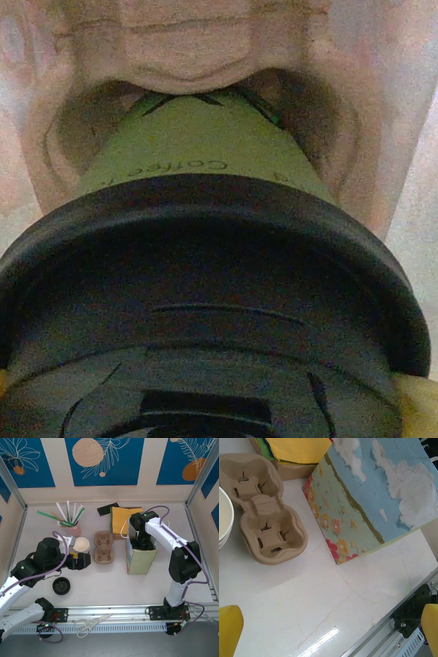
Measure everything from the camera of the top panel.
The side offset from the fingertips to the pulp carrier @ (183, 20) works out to 0.004 m left.
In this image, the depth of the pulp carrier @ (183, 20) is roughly 0.116 m.
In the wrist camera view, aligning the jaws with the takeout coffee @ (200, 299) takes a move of 0.000 m right and 0.034 m up.
